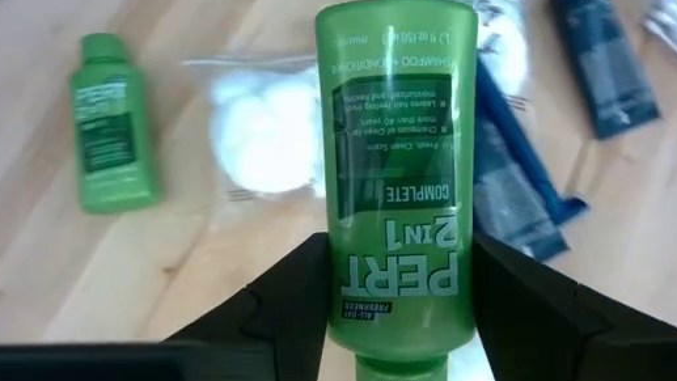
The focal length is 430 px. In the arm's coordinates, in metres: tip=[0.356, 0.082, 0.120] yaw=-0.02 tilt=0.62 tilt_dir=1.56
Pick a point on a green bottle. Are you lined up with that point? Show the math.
Green bottle: at (398, 174)
Going straight down, the gripper lands at: (406, 256)
Gap right in the picture ≈ -0.003 m
Gap up in the picture ≈ 0.013 m
Picture right, in the arm's axes = (cos(yaw), sin(yaw)) = (cos(-0.02), sin(-0.02)) = (1.000, -0.020)
Picture up, in the arm's axes = (-sin(yaw), cos(yaw)) = (0.020, 1.000)
Move = gap right × picture right + gap up × picture up = -0.003 × (1.000, -0.020) + 0.013 × (0.020, 1.000) = (-0.003, 0.013) m
New position = tip + move = (0.356, 0.082) + (-0.003, 0.013) = (0.353, 0.095) m
Distance to move = √((-0.003)² + 0.013²) = 0.013 m
Lined up (within 0.02 m)? 0.013 < 0.02, so yes
